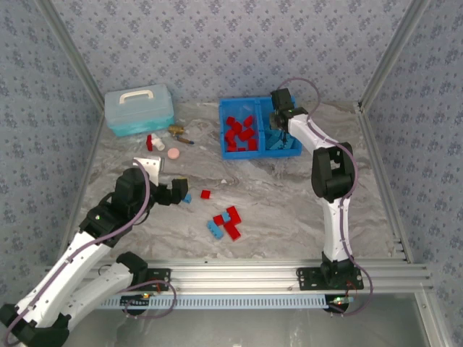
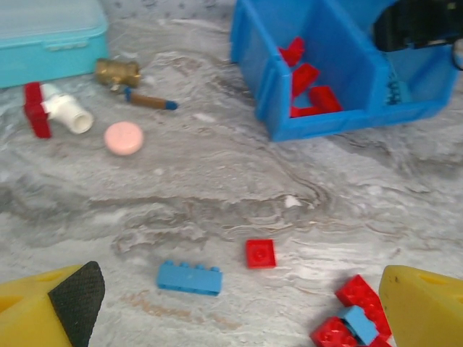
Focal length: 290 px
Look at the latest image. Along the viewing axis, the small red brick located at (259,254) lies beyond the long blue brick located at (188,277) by 4.3 cm.
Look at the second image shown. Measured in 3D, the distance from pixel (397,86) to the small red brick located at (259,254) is 39.5 cm.
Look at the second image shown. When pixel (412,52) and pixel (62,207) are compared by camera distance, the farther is pixel (412,52).
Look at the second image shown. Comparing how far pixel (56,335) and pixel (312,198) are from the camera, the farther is pixel (312,198).
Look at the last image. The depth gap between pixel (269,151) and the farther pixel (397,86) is 7.5 cm.
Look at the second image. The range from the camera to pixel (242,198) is 37.0 cm.
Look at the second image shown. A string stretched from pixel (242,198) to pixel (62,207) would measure 21.4 cm.
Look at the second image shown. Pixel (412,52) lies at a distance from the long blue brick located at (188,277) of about 51.4 cm.
